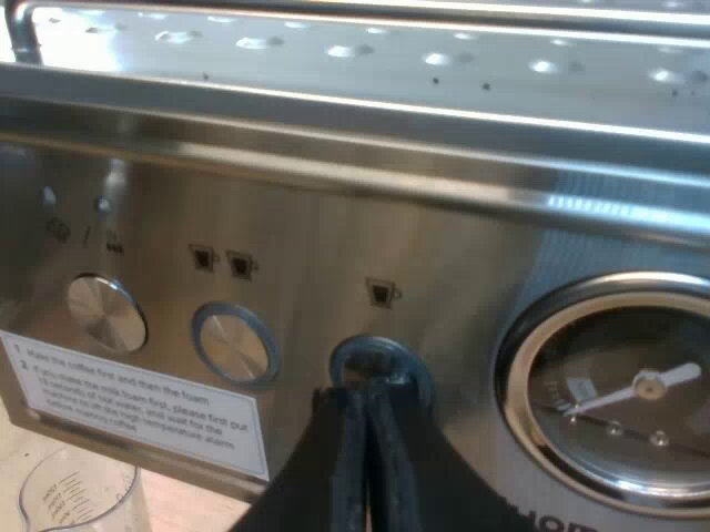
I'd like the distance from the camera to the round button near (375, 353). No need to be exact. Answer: 12cm
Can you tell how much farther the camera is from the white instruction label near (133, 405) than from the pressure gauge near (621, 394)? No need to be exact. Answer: 5cm
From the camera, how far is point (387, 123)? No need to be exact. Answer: 10cm
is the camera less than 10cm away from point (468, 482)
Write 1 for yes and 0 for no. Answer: 1
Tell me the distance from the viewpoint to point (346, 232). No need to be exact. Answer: 11cm
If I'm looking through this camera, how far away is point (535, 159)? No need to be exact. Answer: 9cm
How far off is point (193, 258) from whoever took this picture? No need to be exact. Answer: 12cm
